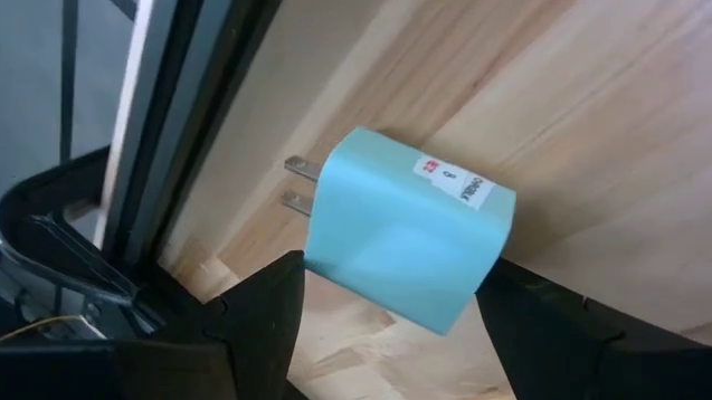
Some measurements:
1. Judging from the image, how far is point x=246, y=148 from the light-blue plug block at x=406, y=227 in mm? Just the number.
73
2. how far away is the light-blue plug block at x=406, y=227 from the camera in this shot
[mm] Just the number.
85
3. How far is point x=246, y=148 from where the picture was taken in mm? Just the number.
130
